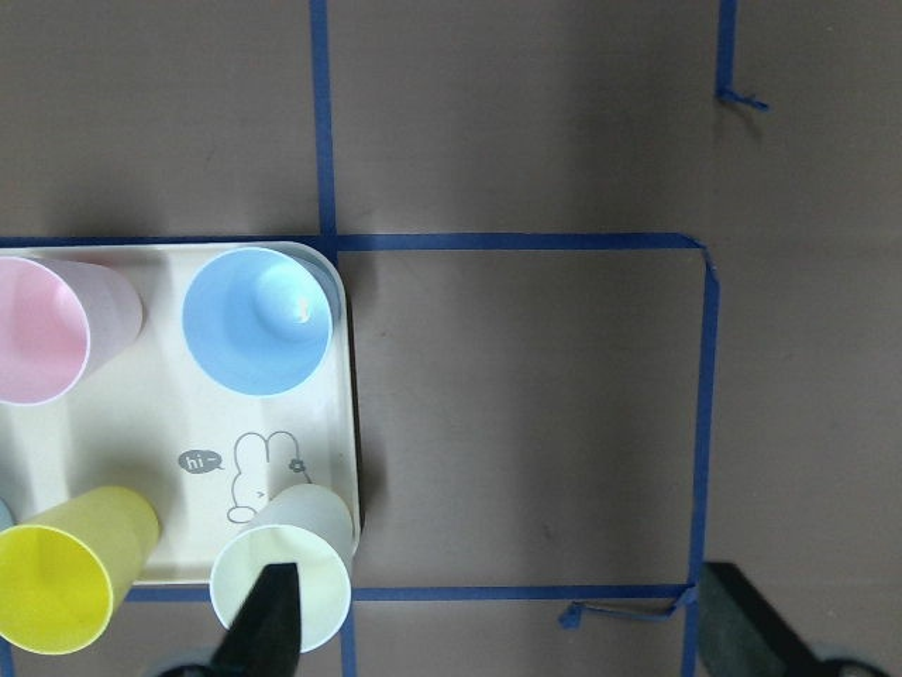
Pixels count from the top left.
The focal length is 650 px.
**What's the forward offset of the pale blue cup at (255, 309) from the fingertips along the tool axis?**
about 256 millimetres

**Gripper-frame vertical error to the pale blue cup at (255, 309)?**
up 49 millimetres

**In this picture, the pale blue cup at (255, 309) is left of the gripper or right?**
left

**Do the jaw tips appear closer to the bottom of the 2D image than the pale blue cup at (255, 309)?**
yes

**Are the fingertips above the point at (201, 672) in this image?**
yes

